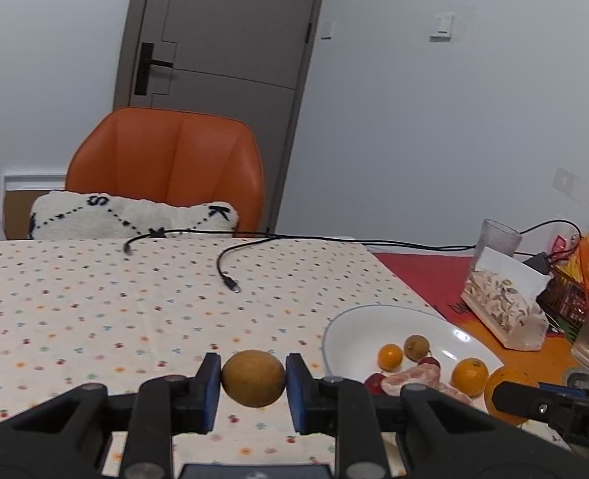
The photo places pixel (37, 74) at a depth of 1.22 m.
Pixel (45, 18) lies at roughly 1.13 m from the camera.
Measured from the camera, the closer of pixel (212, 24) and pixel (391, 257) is pixel (391, 257).
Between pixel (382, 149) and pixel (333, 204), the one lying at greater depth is pixel (333, 204).
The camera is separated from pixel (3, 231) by 1.28 m.
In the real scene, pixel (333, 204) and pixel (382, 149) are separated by 0.36 m, point to point.
